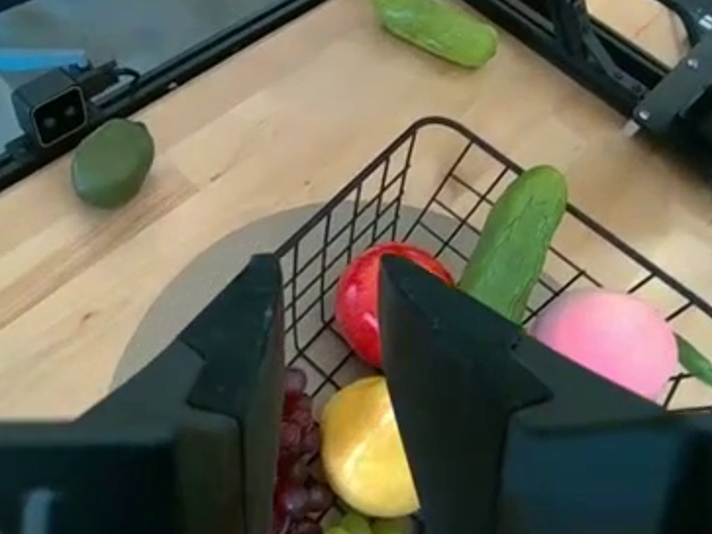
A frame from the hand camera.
Input: How far would my fingertips travel in a straight line to get to the tomato at 361,299, in m?
Output: around 0.301m
Input: How far would my fingertips travel in a straight line to get to the cucumber at 508,234, in m?
Output: around 0.287m
Input: How far would my fingertips travel in a straight line to get to the lemon at 361,442, in m?
Output: around 0.278m
